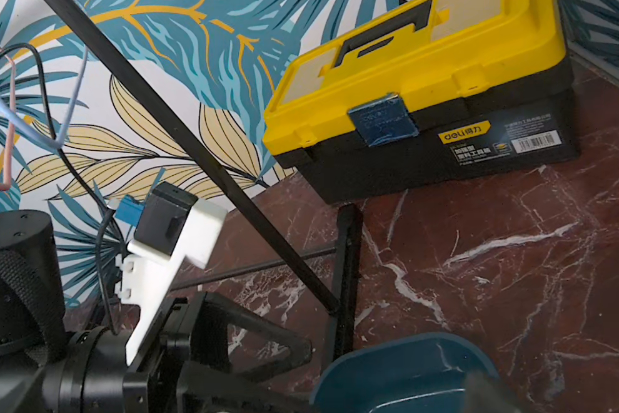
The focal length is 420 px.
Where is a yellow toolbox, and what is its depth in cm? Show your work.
Position in the image: (436, 96)
Endpoints: (265, 112), (566, 50)
Size in pixels = √((566 − 265)² + (112 − 50)²) = 307 px
True size ≈ 34.3 cm
Distance = focal length × true size / size in pixels = 420 × 34.3 / 307 = 46.9 cm
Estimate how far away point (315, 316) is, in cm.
53.6
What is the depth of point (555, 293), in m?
0.380
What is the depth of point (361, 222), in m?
0.596
